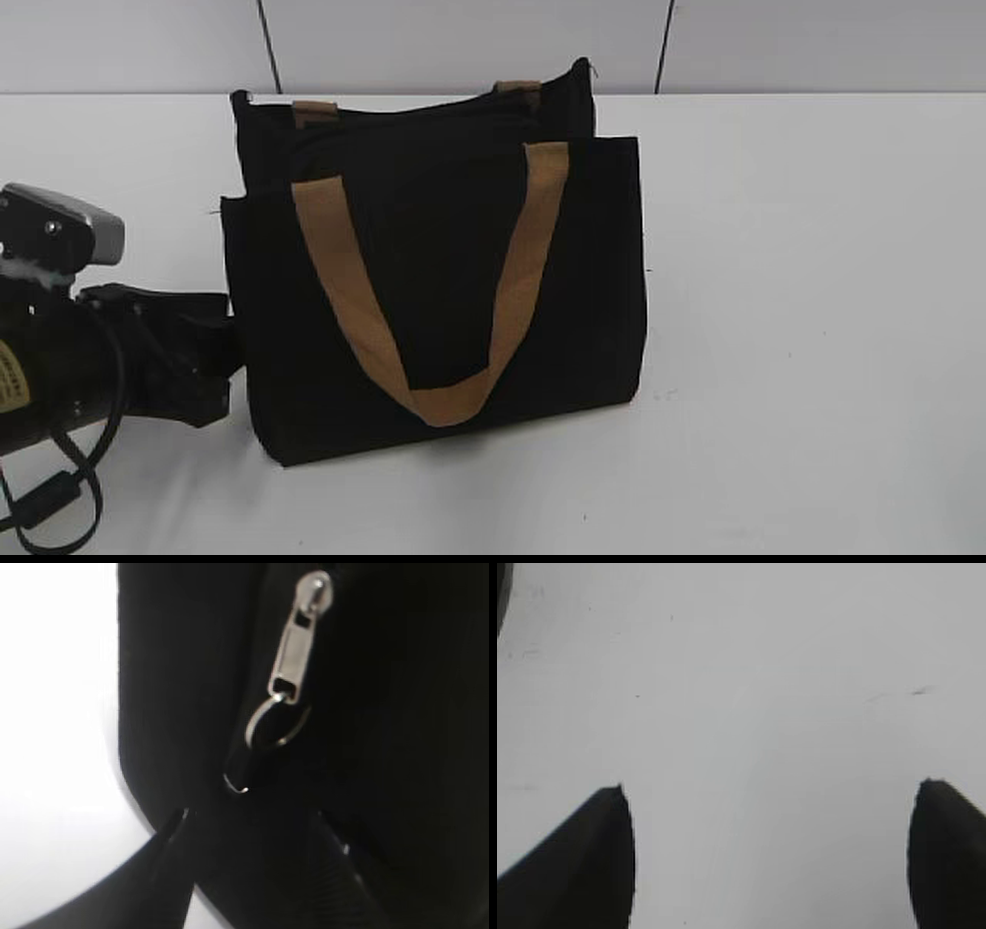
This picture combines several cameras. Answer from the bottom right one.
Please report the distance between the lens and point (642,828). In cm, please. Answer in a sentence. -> The depth of point (642,828) is 35.8cm.
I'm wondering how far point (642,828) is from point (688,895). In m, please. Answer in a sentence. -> The segment joining point (688,895) and point (642,828) has a length of 0.046m.
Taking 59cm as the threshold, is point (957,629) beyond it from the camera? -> no
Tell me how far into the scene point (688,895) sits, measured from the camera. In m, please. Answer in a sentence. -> From where the picture was taken, point (688,895) is about 0.338m away.
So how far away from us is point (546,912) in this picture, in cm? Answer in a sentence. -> From where the picture was taken, point (546,912) is about 8.1cm away.
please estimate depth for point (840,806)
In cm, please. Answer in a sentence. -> From the lens, point (840,806) is about 35.3cm away.
